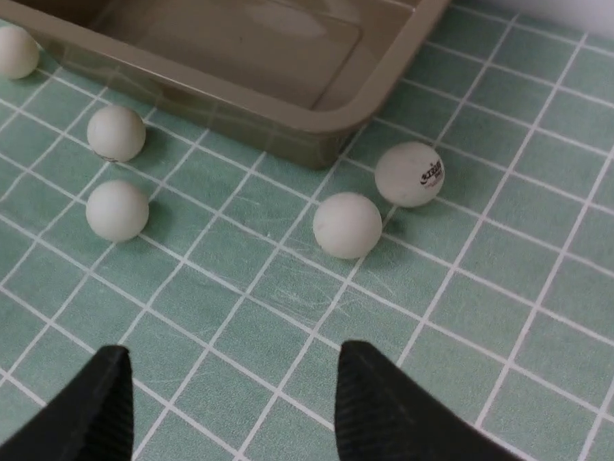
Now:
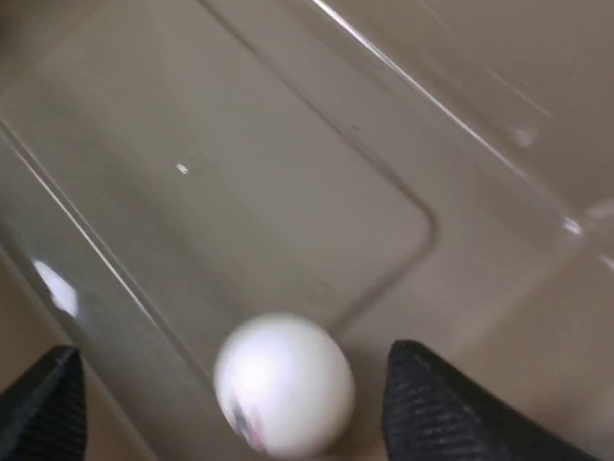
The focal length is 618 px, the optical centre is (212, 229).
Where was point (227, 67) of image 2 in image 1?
out of view
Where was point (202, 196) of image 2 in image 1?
[182, 2]
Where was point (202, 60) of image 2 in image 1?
out of view
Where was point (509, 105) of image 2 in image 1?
out of view
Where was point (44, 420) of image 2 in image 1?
on the gripper
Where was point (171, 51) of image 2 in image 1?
out of view
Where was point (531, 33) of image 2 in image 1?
out of view
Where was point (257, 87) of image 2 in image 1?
out of view
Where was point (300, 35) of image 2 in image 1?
out of view
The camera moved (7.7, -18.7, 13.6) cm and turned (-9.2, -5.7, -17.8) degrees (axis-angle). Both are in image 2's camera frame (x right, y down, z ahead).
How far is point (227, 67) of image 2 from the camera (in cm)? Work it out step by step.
Same point in image 1: out of view, so can't triangulate
Depth ≈ 24.5 cm
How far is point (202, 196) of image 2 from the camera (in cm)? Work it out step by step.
Same point in image 1: (182, 2)
Lens distortion: small
With the camera's turn undone = (182, 2) rotated by (9.2, 5.7, 17.8) degrees = (336, -107)
Disparity in y = -107 - 196 = -303 px
Pixels from centre = -107 - 229 = -336 px
Depth = (focal length * move down - pixels from centre * move ahead) / disparity = (618 * (-18.7) - (-336) * 13.6) / (-303) = (-11556.6 - (-4569.6)) / (-303) = -6987 / (-303) = 23.1 cm
